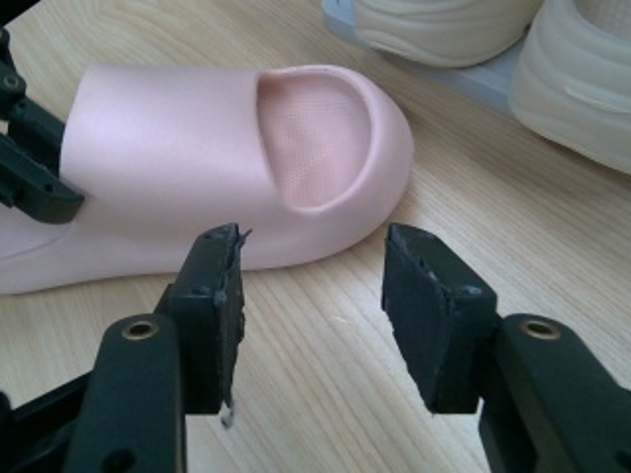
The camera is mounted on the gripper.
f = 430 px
extra depth of point (541,251) over point (588,69): 3.4 cm
farthest of point (582,205) and point (486,442): point (582,205)
distance camera to point (202,426): 17.2 cm
measured depth of point (604,36): 13.8 cm
point (545,164) depth value: 19.5 cm
distance from point (588,69) to point (486,442): 12.7 cm
